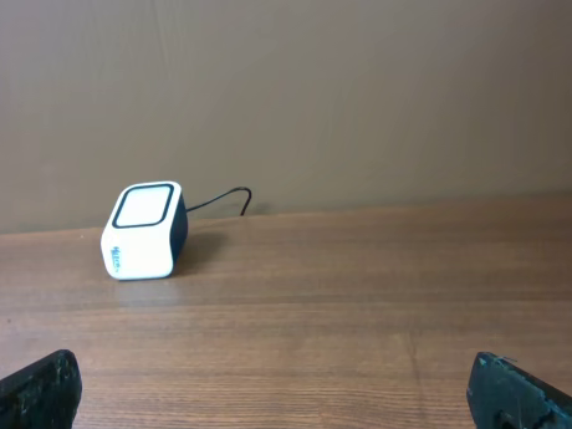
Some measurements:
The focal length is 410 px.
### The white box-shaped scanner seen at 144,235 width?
10 centimetres

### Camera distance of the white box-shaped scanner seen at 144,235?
49 centimetres

